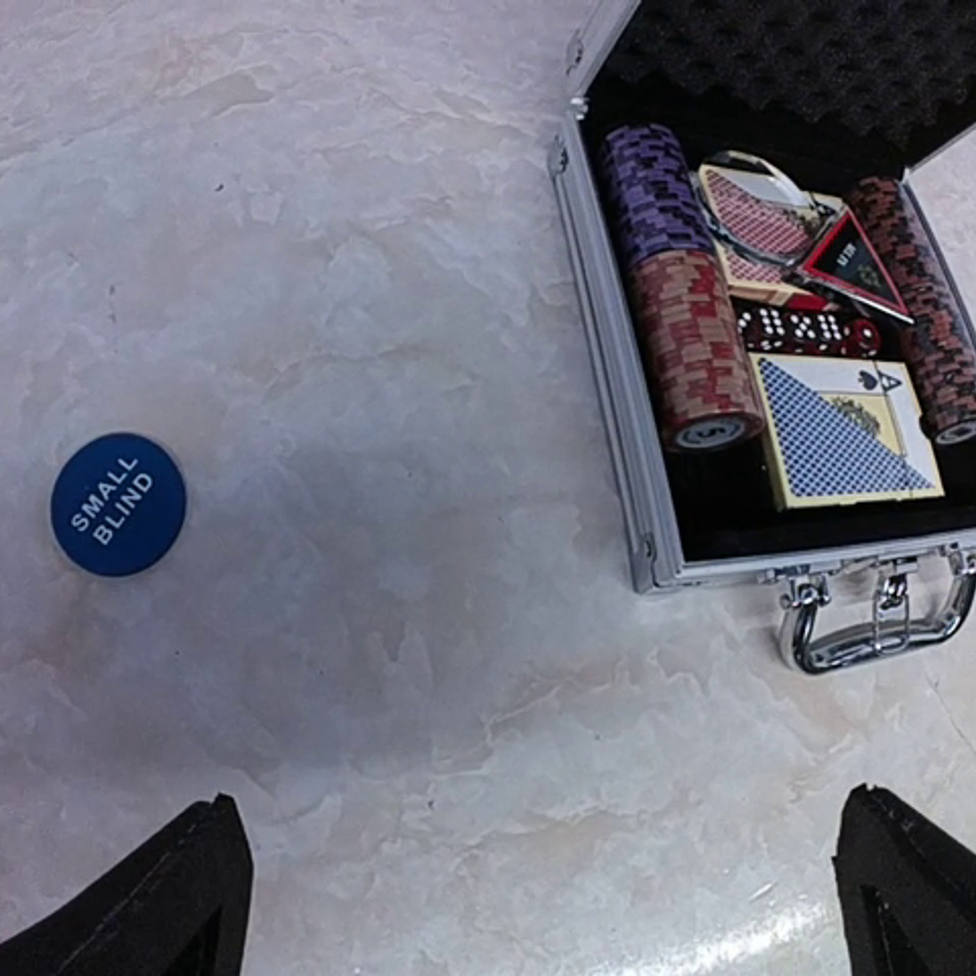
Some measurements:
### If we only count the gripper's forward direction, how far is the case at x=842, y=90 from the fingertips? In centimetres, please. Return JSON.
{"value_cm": 28.1}

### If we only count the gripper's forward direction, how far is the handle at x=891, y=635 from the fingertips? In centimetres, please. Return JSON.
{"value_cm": 14.4}

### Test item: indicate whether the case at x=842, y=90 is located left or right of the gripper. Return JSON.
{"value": "right"}

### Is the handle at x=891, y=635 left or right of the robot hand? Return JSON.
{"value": "right"}

